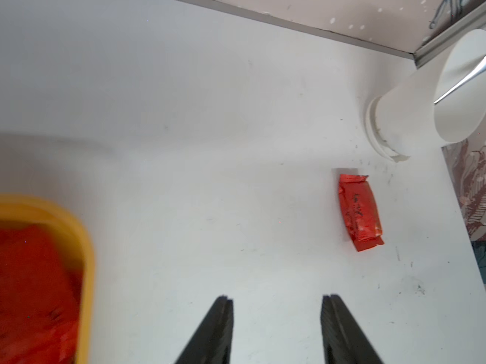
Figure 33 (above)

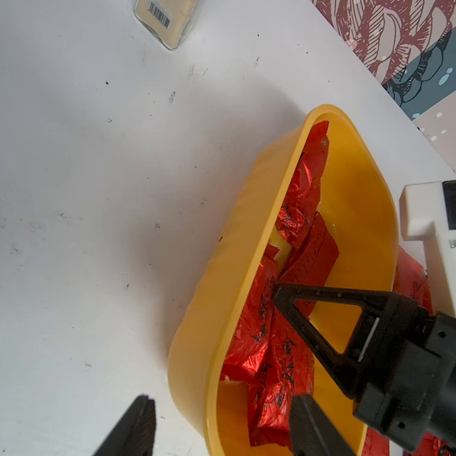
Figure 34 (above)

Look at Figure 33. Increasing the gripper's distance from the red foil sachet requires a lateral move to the left.
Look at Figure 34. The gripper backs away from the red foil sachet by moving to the left.
